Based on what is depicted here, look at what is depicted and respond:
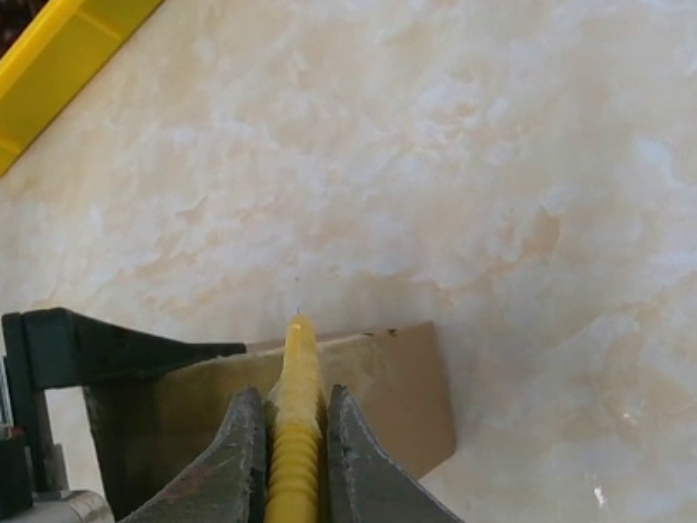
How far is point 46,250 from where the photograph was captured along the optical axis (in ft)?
1.592

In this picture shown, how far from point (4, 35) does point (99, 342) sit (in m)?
0.377

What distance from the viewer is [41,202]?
500mm

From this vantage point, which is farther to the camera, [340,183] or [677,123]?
[340,183]

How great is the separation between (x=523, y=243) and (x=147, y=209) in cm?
24.9

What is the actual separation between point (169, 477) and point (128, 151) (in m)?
0.282

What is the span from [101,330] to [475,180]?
0.187m

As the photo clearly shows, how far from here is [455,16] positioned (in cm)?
34.5

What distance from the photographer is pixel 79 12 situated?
0.436 m

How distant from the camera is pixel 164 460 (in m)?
0.239

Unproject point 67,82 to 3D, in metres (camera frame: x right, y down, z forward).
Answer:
(-0.203, -0.128, 0.484)

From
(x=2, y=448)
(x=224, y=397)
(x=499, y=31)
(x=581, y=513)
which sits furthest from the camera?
(x=499, y=31)

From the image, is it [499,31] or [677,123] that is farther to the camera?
[499,31]

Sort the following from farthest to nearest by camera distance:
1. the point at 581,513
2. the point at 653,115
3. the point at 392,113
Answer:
the point at 392,113 → the point at 653,115 → the point at 581,513

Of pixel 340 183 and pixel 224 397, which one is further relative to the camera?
pixel 340 183

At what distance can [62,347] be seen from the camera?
7.13 inches

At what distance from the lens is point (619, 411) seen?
265 millimetres

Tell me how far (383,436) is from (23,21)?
422mm

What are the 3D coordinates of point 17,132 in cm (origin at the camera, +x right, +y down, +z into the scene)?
(-24.8, -9.7, 49.9)

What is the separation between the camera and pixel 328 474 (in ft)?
0.324

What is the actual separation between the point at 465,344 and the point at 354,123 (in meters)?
0.135

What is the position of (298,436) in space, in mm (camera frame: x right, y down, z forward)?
(-9, 31, 116)

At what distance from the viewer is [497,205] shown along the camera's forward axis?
31.1cm
